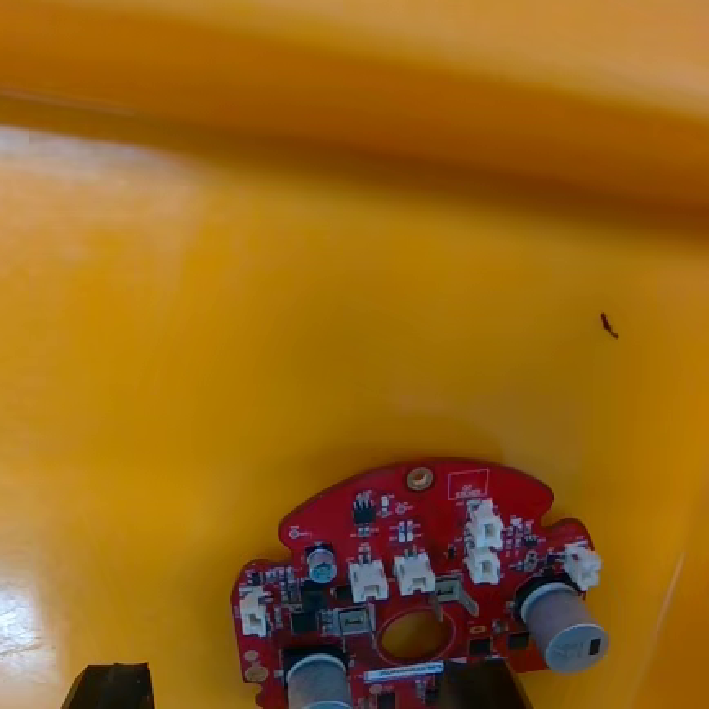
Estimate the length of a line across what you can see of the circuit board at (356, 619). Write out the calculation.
Physical size ≈ 8.5 cm
Edges: (246, 678), (542, 521)
Apparent size = √((542 − 246)² + (678 − 521)²) = 335 px
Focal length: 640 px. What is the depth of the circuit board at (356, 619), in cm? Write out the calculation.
Depth = focal length × physical size ÷ apparent size = 640 × 8.5 ÷ 335 = 16.2 cm
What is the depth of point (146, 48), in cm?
8.2
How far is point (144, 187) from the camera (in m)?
0.13
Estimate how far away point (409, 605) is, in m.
0.16
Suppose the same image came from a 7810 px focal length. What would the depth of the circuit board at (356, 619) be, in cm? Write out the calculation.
Depth = focal length × physical size ÷ apparent size = 7810 × 8.5 ÷ 335 = 198.2 cm
